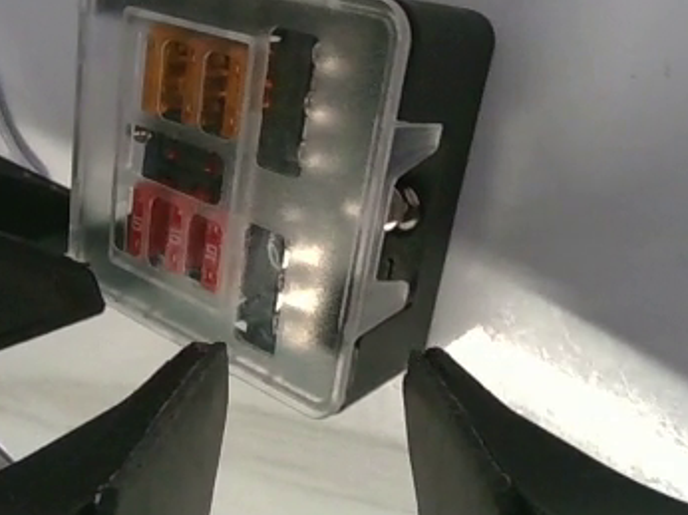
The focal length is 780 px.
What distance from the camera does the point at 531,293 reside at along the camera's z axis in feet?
0.576

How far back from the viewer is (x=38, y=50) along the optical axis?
0.252 meters

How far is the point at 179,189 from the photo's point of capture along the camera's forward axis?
0.579 feet

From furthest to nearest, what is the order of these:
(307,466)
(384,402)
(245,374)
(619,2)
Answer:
(307,466) → (384,402) → (245,374) → (619,2)

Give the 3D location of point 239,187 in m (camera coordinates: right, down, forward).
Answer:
(-0.022, -0.015, 0.166)

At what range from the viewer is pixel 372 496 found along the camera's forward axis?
0.210 metres

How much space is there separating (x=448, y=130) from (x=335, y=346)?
0.164 feet

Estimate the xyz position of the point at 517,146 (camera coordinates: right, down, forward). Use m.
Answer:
(0.037, -0.024, 0.171)

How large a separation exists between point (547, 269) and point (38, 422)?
0.706 ft

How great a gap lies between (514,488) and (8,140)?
0.239 m

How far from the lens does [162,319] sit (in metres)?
0.189

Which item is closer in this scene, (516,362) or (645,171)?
(645,171)

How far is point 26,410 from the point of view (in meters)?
0.304

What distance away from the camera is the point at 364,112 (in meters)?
0.146

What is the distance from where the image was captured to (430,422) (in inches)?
4.51

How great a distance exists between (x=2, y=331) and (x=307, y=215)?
0.248 ft

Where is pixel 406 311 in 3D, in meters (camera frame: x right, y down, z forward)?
(0.014, 0.012, 0.175)

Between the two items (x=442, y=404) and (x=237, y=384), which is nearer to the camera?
(x=442, y=404)

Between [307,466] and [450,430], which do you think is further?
[307,466]

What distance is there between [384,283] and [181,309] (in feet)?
0.170

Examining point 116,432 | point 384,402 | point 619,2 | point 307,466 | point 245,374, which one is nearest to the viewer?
point 116,432

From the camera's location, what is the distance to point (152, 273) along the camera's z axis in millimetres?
187

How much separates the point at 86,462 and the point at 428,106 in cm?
9.4
